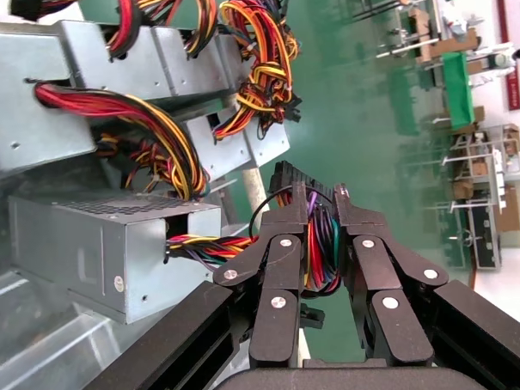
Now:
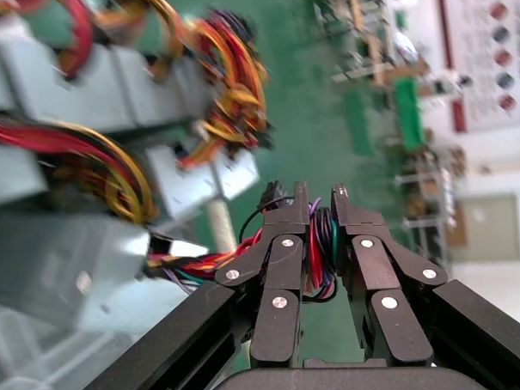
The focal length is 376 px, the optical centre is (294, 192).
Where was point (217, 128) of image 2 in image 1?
[250, 101]
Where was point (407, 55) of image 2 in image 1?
[457, 28]
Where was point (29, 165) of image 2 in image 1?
[82, 128]
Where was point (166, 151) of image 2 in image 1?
[204, 122]
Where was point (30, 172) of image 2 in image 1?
[83, 134]
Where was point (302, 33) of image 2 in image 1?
[345, 8]
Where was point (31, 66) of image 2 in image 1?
[83, 43]
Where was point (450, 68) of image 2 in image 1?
[505, 40]
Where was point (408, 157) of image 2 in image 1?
[456, 136]
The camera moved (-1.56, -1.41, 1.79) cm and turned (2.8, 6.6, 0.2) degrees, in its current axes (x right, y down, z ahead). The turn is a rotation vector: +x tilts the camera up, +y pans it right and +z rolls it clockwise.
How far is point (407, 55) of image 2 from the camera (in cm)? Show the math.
In image 1: (457, 28)
Lens distortion: small
With the camera's turn undone = (457, 28) rotated by (-2.8, -6.6, -0.2) degrees = (405, 55)
Parallax in x = 405 - 407 = -2 px, too small to triangulate
Depth ~ 347.0 cm
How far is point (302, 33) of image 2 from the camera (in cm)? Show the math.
In image 1: (345, 8)
Lens distortion: small
With the camera's turn undone = (345, 8) rotated by (-2.8, -6.6, -0.2) degrees = (300, 32)
Parallax in x = 300 - 302 = -2 px, too small to triangulate
Depth ~ 305.1 cm
